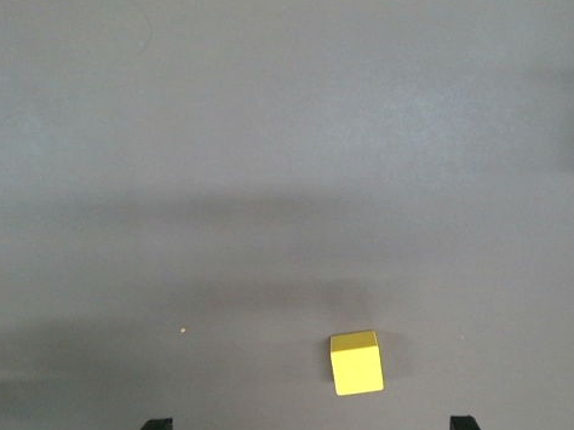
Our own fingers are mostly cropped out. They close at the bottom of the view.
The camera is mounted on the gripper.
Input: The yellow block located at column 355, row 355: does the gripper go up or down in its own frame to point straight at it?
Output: down
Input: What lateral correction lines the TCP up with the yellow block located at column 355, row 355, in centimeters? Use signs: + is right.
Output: 2.6
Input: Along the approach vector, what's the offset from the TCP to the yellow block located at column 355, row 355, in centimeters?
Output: 30.7
